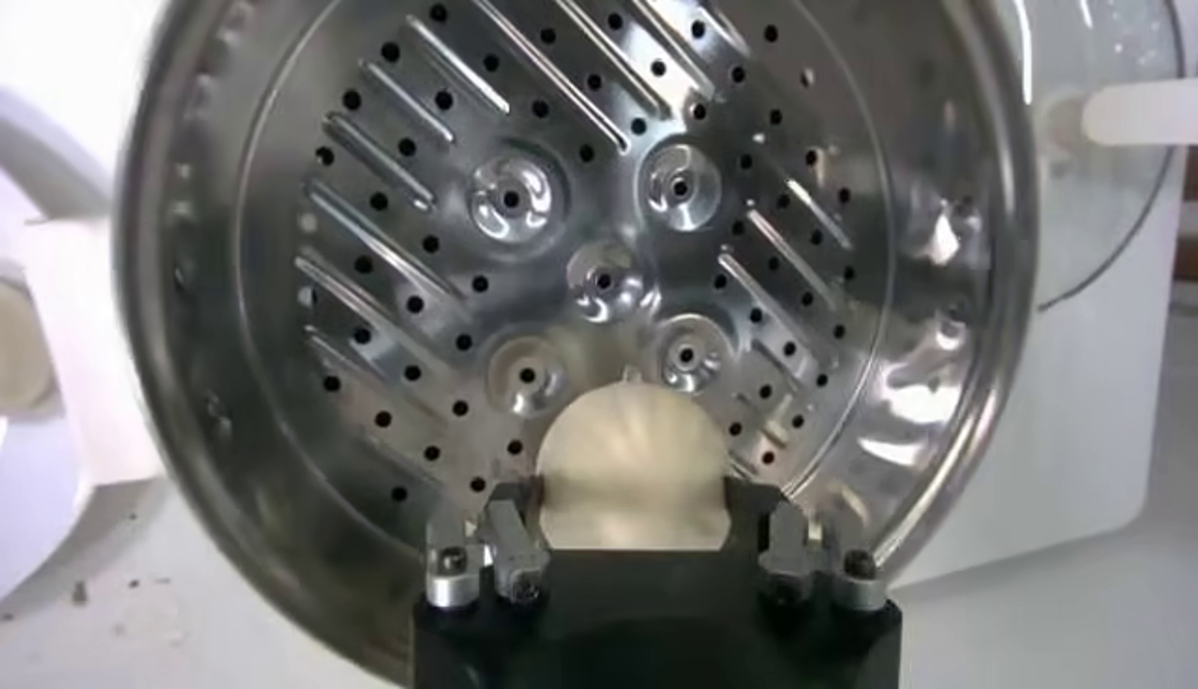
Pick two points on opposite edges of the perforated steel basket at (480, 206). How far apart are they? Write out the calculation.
Actual size ≈ 29.8 cm
Edges: (131, 339), (1021, 339)
Size in the image = 1021 − 131 = 890 px
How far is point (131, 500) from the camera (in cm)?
37.4
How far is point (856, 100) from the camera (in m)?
0.274
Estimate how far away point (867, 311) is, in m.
0.297
